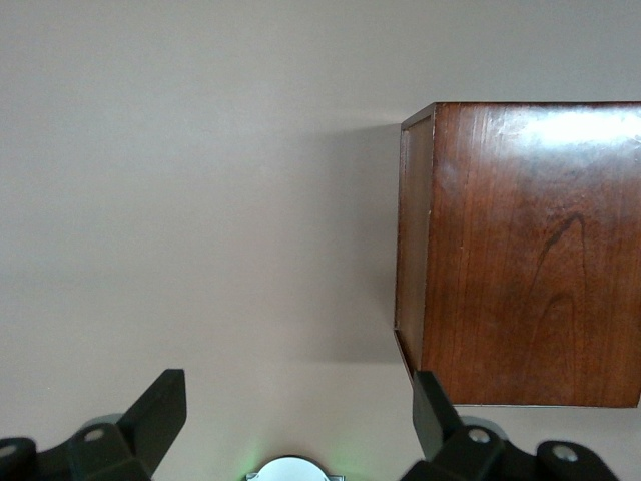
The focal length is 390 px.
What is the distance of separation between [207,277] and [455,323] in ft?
1.352

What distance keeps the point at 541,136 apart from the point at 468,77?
23.5cm

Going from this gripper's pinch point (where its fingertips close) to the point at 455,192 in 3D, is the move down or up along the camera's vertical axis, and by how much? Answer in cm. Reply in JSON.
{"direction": "up", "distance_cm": 11.7}

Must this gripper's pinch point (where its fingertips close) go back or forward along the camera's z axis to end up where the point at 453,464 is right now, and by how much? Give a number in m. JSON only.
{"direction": "back", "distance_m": 0.070}

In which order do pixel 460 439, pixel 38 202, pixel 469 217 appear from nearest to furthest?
pixel 460 439
pixel 469 217
pixel 38 202

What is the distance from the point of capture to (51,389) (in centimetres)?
71.0

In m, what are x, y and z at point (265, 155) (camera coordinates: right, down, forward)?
(-0.092, -0.141, 0.617)

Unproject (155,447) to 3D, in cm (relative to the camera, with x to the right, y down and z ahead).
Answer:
(-5.5, 6.6, 12.5)

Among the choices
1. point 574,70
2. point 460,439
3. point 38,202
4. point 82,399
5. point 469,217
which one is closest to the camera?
point 460,439

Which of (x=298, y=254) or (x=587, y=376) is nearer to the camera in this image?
(x=587, y=376)

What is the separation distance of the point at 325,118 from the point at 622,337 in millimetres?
481

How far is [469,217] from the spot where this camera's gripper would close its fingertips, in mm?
314

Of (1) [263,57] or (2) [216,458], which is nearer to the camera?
(1) [263,57]

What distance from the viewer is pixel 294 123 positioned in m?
0.606

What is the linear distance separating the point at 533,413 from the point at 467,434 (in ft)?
2.357

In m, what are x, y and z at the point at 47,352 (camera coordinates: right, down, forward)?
(-0.500, 0.194, 0.696)

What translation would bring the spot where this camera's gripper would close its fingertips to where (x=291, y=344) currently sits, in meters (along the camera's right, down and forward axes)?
(-0.045, 0.112, 0.516)

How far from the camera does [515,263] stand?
1.386 feet

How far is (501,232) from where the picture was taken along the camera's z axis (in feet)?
1.366

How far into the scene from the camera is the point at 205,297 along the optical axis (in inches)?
26.26

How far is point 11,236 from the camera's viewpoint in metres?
0.656

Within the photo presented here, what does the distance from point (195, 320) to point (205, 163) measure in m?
0.269

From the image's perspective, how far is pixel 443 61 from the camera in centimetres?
58.0

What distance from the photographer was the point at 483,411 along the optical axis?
0.694 metres

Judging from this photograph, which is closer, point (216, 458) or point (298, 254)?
point (298, 254)

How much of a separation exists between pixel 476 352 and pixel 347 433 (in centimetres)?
37.4

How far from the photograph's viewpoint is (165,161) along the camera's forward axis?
2.046 ft
